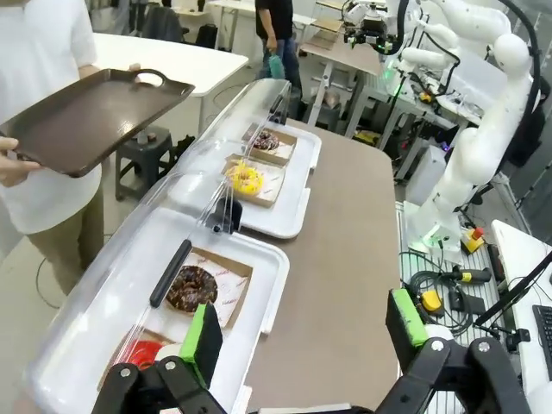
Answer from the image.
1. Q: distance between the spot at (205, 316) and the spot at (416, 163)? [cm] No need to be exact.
The estimated distance from the spot at (416, 163) to the spot at (205, 316) is 267 cm.
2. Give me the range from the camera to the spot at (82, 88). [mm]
Measured from the camera, the spot at (82, 88) is 555 mm away.
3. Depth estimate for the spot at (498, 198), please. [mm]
The spot at (498, 198) sits 2925 mm from the camera.
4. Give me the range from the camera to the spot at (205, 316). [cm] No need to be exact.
The spot at (205, 316) has a depth from the camera of 13 cm.
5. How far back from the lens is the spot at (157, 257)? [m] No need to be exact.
Along the camera's viewing axis, the spot at (157, 257) is 0.35 m out.
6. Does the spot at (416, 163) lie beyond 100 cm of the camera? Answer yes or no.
Yes.
